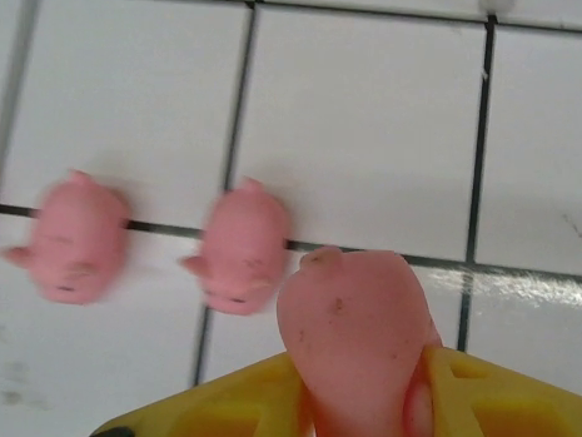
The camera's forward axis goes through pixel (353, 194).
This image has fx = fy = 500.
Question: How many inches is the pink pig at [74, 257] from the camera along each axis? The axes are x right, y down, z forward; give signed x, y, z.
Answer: (-3.9, 0.9, 6.9)

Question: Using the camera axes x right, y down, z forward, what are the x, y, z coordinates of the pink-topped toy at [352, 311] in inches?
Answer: (0.0, 0.8, 3.2)

